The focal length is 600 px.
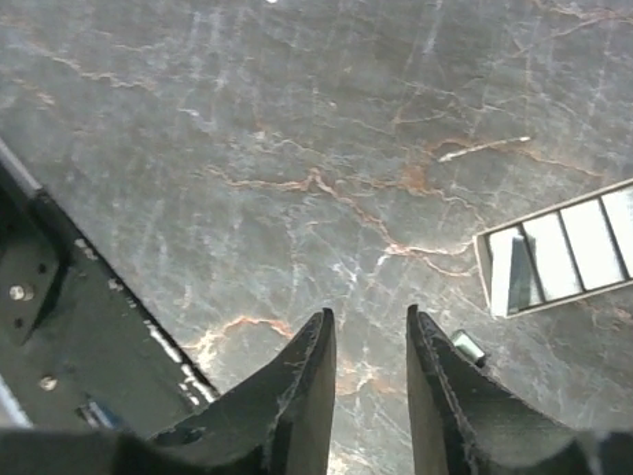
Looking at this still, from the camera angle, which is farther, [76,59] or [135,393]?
[76,59]

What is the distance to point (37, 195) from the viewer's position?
362mm

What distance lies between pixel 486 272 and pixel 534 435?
13.2 cm

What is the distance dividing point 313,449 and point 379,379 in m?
0.122

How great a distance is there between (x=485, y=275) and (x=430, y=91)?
71mm

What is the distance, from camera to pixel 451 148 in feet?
0.696

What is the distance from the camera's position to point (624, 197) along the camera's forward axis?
0.560 feet

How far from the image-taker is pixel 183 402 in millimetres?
292

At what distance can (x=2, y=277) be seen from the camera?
0.369 meters

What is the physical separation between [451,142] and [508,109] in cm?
2.3

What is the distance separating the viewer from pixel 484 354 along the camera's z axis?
20.3cm

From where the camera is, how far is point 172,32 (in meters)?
0.298

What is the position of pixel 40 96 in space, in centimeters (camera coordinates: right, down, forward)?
(-15.8, -8.1, 36.2)

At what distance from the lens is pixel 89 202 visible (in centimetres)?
33.5

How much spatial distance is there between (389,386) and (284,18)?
159 mm

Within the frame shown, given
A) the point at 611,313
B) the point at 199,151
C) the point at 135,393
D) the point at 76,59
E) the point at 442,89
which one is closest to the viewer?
the point at 611,313

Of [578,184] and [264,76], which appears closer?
[578,184]

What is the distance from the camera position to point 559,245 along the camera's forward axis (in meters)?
0.182

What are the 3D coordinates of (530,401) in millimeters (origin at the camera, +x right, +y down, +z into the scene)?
(73, 56, 194)

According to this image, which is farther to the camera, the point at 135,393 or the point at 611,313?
the point at 135,393

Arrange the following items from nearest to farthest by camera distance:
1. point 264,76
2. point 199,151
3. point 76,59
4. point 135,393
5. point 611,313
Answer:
1. point 611,313
2. point 264,76
3. point 199,151
4. point 135,393
5. point 76,59

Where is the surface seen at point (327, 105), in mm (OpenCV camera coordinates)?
(5, -54, 244)

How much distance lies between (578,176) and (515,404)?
0.404ft
